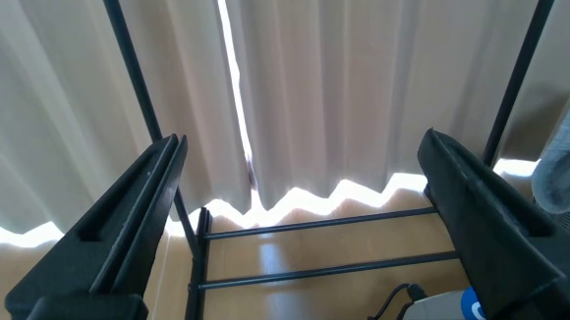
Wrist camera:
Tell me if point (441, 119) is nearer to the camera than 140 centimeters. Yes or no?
Yes
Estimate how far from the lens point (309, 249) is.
91.9 centimeters
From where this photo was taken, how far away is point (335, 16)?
72.1 centimeters
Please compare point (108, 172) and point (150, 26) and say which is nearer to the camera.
Point (150, 26)
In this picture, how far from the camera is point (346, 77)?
82.6 centimeters
